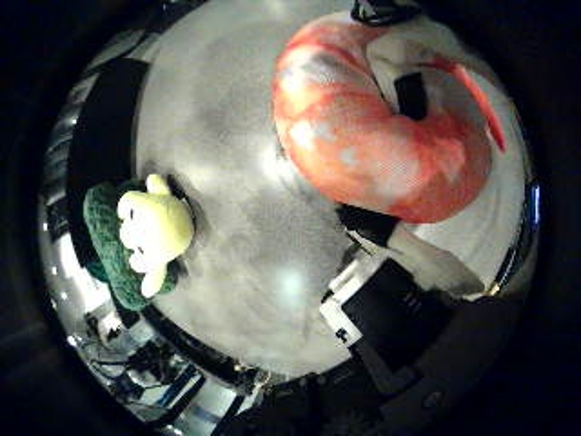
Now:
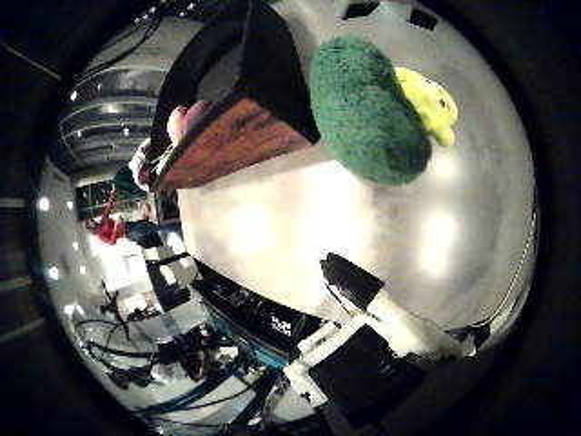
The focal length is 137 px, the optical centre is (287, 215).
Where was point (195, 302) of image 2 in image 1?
[143, 321]
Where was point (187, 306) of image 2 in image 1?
[139, 324]
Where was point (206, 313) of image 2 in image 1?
[152, 330]
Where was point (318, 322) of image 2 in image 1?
hidden
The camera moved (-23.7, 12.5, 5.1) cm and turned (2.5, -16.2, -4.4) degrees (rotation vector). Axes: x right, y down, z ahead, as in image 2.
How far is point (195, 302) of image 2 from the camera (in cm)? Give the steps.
In image 1: (143, 321)
Lens distortion: too large to triangulate
Estimated depth ≈ 39.4 cm
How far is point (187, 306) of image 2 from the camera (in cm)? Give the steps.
In image 1: (139, 324)
Lens distortion: too large to triangulate
Estimated depth ≈ 37.4 cm
